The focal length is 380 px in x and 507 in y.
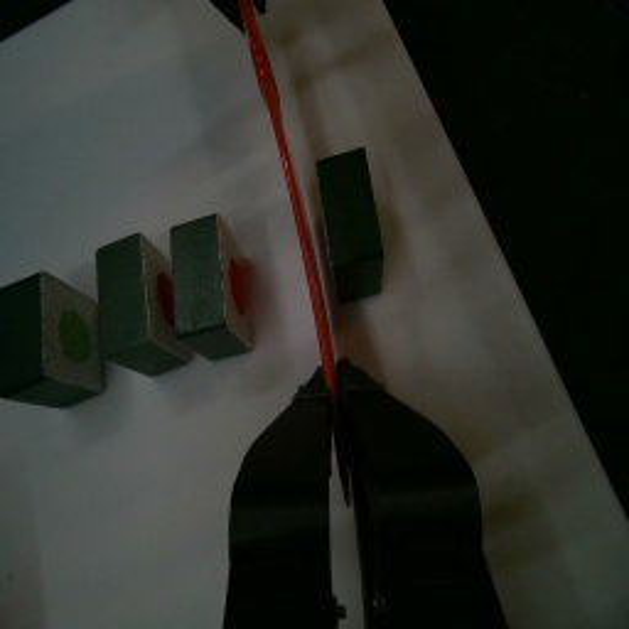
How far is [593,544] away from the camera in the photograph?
125 mm

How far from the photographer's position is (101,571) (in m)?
0.15

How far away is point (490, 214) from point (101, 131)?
0.659 feet

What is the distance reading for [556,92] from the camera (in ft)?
0.55

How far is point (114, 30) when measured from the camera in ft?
0.73

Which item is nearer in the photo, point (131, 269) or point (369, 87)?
point (131, 269)

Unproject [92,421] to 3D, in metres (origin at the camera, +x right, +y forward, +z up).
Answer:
(-0.098, 0.165, -0.035)

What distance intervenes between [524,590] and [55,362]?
179mm

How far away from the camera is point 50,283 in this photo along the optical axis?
0.15 metres

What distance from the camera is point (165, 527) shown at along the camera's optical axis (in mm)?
149

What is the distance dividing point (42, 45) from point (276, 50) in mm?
150

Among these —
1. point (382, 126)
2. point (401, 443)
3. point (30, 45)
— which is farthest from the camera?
point (30, 45)

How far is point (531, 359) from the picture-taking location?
141mm

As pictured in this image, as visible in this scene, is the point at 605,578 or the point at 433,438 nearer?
the point at 433,438

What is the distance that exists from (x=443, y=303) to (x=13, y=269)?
0.21 m

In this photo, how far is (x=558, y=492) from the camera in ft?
0.43

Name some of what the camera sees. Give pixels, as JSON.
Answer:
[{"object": "knife blade", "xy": [293, 187]}]

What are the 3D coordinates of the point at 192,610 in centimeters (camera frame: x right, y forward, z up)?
(-4.6, 14.0, -8.3)
